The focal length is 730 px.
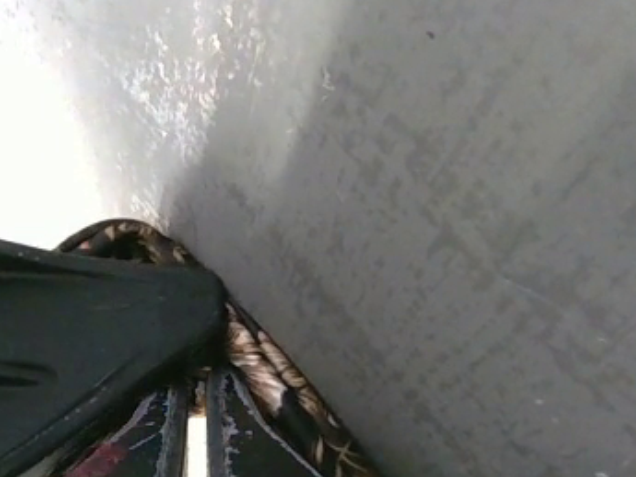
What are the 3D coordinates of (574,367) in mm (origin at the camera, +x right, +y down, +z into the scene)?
(27, 14, 79)

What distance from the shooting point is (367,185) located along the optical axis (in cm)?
9.0

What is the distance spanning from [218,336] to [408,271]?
1.88 inches

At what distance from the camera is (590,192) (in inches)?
2.69

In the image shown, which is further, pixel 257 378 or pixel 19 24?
pixel 19 24

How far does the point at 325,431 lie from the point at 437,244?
48mm

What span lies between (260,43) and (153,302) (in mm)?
52

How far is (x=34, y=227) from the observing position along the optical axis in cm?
21.9

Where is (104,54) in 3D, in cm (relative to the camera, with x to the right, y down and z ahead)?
(-3.8, -3.3, 12.6)

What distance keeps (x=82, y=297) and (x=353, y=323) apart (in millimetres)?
47

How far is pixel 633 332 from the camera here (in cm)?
7.2

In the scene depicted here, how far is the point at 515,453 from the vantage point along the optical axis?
93 mm

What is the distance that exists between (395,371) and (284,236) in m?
0.026

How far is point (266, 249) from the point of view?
0.116m

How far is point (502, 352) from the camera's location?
8.6 cm

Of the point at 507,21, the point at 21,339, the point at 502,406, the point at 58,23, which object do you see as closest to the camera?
the point at 507,21

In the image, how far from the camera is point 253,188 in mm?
110

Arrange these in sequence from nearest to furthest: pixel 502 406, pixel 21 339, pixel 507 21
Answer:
pixel 507 21 → pixel 502 406 → pixel 21 339

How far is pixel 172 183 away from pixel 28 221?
0.114 m

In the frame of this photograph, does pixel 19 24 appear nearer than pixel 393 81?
No

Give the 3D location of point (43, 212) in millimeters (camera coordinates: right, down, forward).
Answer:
(-80, -8, 204)

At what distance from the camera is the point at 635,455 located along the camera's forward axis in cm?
7.9
